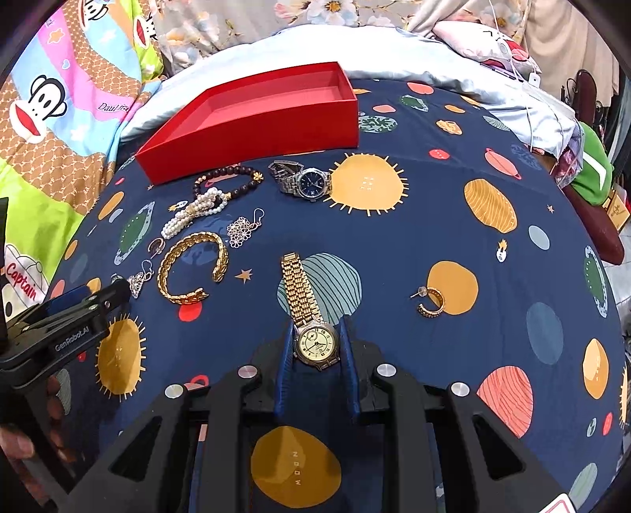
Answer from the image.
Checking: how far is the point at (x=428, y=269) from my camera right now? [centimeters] 13.8
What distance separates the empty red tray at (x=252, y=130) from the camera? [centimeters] 19.1
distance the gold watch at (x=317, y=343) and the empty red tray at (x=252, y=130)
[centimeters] 18.7
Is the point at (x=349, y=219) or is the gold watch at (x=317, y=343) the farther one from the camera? point at (x=349, y=219)
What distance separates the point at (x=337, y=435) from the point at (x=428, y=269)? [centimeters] 10.7
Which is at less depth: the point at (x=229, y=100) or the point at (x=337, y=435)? point at (x=337, y=435)
